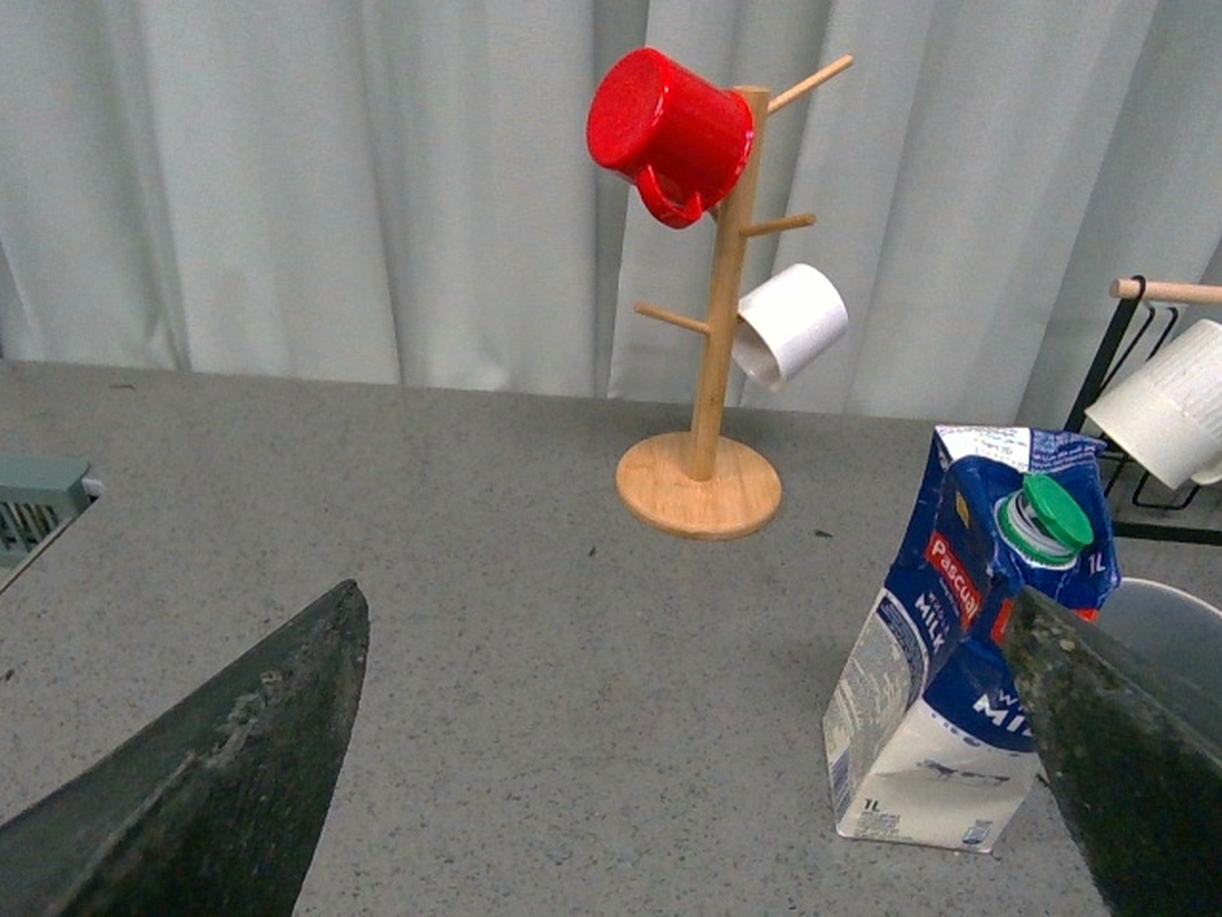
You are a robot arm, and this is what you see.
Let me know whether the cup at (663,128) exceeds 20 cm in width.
no

